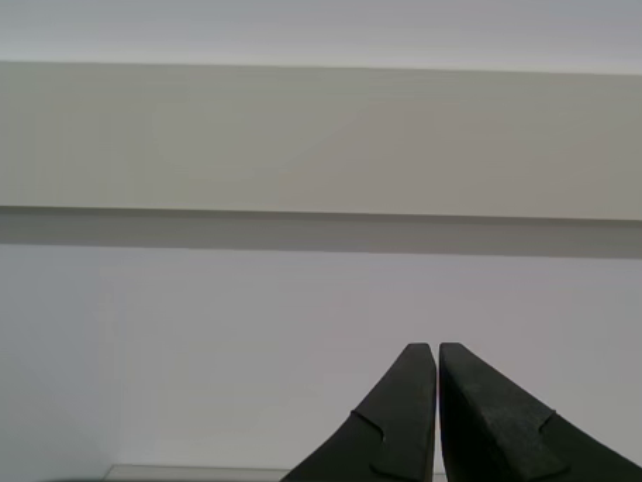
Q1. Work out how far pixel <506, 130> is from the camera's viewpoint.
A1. ~44.5 cm

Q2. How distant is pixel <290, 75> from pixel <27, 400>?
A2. ~41.1 cm

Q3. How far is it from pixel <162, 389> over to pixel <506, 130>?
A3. ~40.5 cm

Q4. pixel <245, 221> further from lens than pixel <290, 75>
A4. yes

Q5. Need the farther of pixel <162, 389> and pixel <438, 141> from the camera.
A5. pixel <162, 389>

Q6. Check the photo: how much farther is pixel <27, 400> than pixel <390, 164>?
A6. ~10.9 cm

